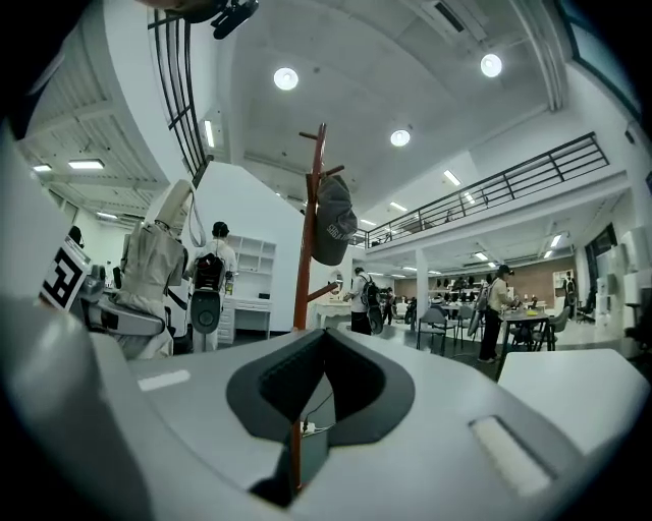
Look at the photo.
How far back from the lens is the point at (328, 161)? 481 centimeters.
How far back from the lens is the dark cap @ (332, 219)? 39 centimeters.
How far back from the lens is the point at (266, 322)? 270 centimeters.
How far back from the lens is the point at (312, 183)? 42 centimeters.
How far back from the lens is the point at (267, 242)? 297 centimeters.
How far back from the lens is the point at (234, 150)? 405 centimeters.
